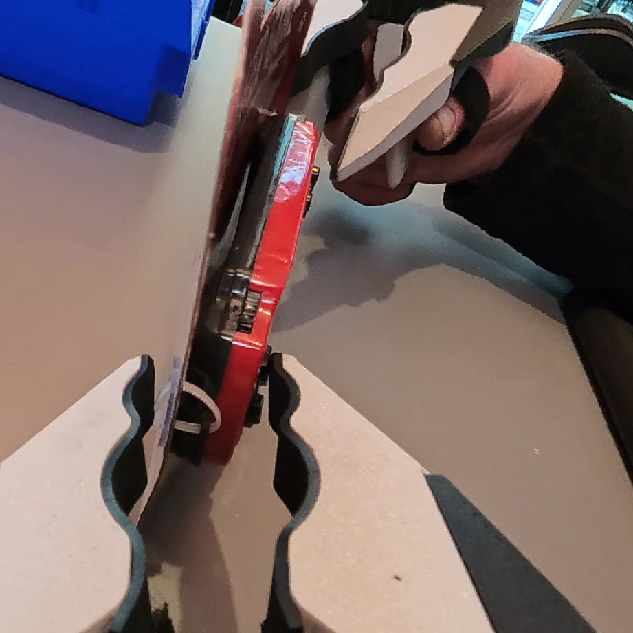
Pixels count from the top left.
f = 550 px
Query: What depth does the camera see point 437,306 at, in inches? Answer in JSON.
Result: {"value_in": 13.9}
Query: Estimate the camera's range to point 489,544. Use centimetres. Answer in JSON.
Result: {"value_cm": 8.1}
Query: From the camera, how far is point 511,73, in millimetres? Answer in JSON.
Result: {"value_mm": 331}
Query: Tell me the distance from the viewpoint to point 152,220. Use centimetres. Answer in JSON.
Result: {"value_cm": 29.4}
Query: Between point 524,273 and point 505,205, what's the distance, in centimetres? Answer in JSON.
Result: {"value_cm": 6.8}
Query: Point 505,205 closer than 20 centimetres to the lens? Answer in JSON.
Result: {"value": false}
